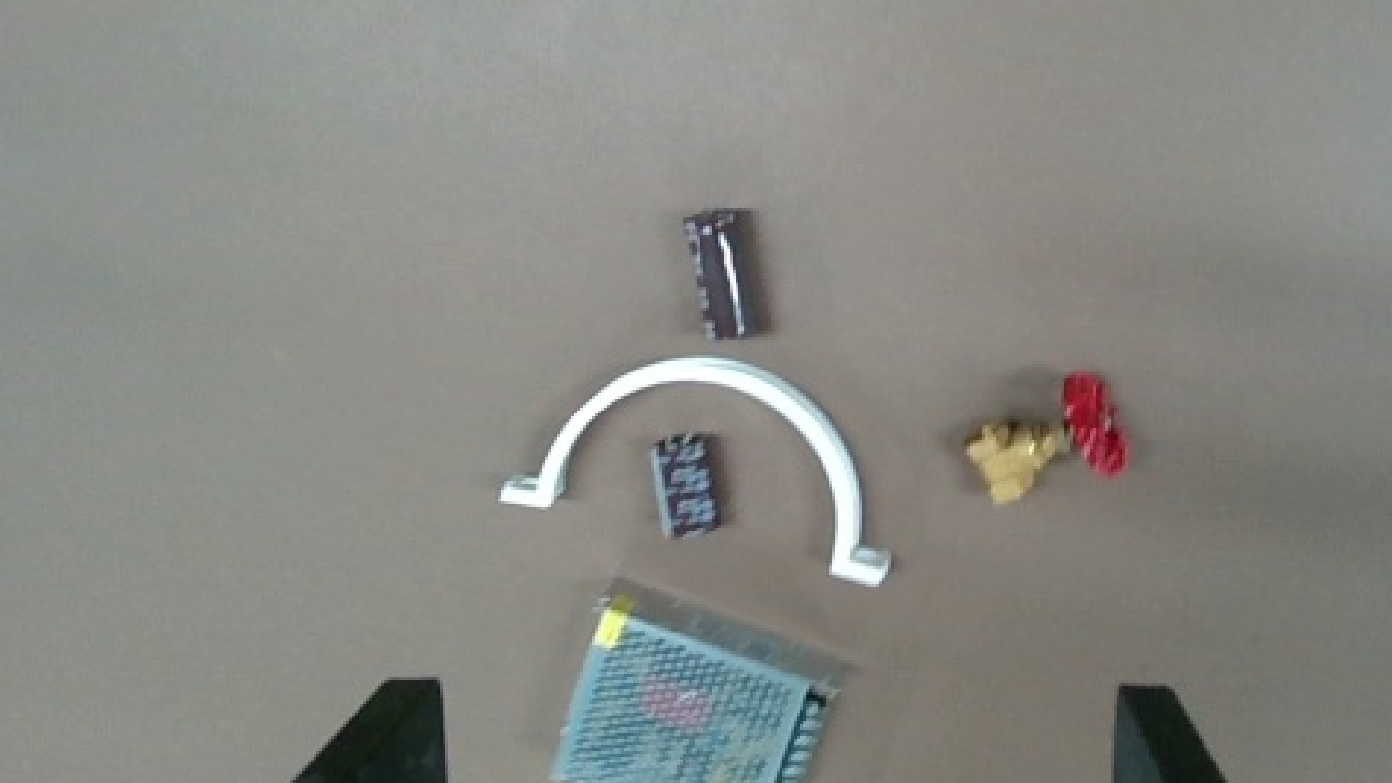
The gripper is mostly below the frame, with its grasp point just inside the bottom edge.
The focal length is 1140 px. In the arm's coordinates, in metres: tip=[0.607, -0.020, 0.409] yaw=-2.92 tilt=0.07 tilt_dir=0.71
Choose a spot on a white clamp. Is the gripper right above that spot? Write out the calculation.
White clamp: pixel (863, 567)
Where the gripper would land: (883, 339)
Offset right in the picture ~ -0.012 m
Offset up in the picture ~ -0.112 m
Picture right, in the arm's axes = (cos(yaw), sin(yaw)) = (cos(-2.92), sin(-2.92)) = (-0.976, -0.220)
Picture up, in the arm's axes = (-sin(yaw), cos(yaw)) = (0.220, -0.976)
Move = offset right * picture right + offset up * picture up = -0.012 * (-0.976, -0.220) + (-0.112) * (0.220, -0.976) = (-0.013, 0.112) m
Goal = tip + move = (0.607, -0.020) + (-0.013, 0.112) = (0.594, 0.092) m
Distance to move = sqrt((-0.013)**2 + 0.112**2) = 0.113 m
Lined up (within 0.02 m)? 0.113 >= 0.02, so no
